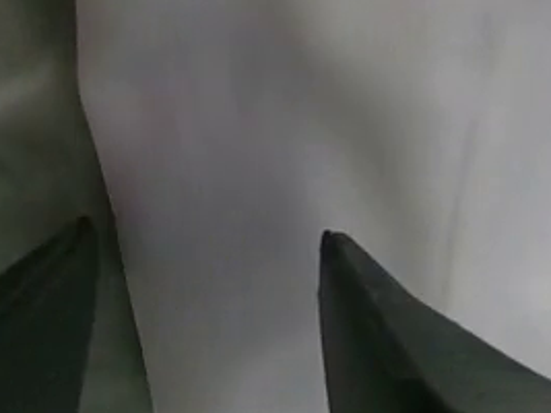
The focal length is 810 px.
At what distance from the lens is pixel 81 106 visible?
14.2 cm

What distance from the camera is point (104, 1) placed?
13.5cm

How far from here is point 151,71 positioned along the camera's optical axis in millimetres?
144

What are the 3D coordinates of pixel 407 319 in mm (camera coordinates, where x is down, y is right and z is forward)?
(14, 16, 102)

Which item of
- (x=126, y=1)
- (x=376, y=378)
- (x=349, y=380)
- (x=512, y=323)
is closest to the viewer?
(x=376, y=378)

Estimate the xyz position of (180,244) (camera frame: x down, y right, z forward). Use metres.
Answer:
(0.007, -0.019, 0.161)

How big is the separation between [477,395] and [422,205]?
10.3cm

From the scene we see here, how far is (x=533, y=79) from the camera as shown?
0.175 meters

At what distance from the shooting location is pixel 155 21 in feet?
0.460

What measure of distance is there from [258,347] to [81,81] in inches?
2.85

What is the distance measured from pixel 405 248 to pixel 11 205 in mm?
86

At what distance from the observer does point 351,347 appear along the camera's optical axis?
10.8cm

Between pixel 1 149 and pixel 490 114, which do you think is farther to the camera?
pixel 490 114

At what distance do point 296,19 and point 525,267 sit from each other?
89 millimetres

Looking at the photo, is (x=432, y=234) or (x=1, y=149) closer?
(x=1, y=149)

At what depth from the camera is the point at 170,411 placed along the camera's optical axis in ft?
0.584

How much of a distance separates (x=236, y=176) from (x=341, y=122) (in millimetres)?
24

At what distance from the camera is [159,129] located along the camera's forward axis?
0.149 m

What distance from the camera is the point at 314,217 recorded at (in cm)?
17.0

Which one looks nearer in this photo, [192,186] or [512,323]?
[192,186]

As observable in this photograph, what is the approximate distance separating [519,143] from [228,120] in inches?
2.71

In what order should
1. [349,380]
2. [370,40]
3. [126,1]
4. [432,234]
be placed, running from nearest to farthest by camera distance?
1. [349,380]
2. [126,1]
3. [370,40]
4. [432,234]

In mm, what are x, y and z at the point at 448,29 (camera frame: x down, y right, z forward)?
(-36, 35, 162)
